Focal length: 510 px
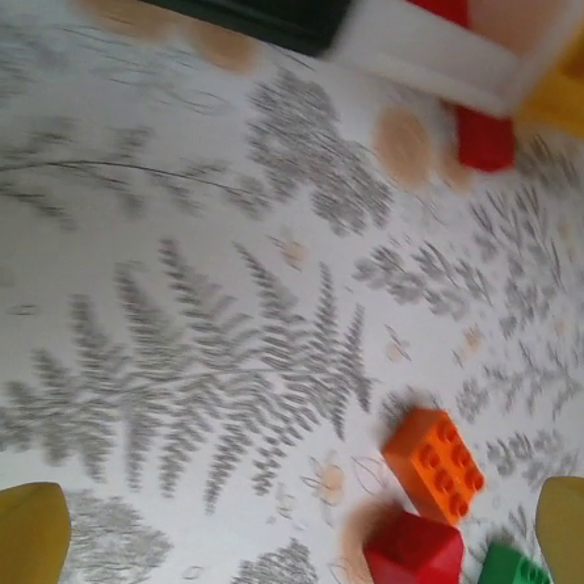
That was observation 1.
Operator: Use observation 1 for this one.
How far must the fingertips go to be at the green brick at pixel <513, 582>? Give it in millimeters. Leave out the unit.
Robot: 232
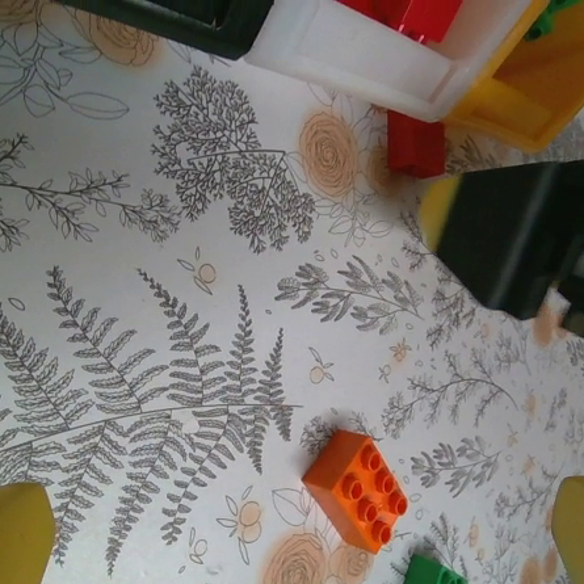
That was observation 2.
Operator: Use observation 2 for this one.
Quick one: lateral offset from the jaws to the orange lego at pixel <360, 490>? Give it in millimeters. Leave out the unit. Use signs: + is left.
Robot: -27
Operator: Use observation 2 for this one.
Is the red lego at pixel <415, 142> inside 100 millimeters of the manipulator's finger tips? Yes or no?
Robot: No.
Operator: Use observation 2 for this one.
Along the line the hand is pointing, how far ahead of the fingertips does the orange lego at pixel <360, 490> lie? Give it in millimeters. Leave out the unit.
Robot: 99
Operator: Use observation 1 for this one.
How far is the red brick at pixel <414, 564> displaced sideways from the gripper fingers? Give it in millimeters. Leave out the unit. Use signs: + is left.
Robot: -48
